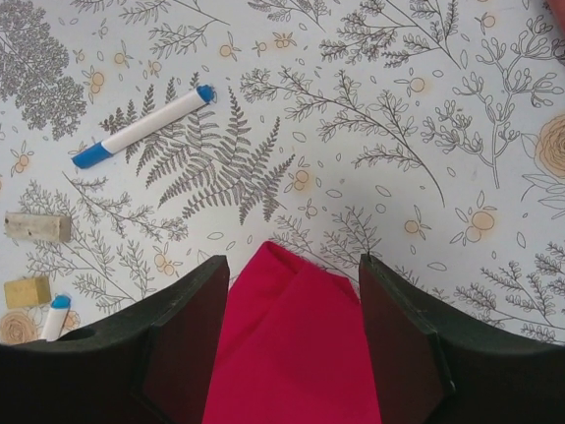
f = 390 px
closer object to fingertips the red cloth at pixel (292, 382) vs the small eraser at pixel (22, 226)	the red cloth
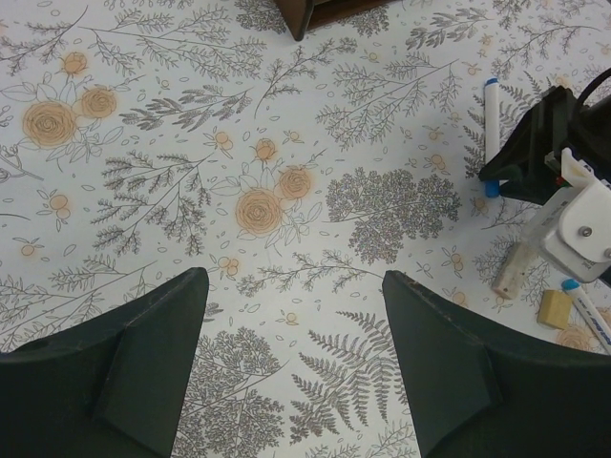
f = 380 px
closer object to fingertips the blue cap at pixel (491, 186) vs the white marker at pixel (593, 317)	the blue cap
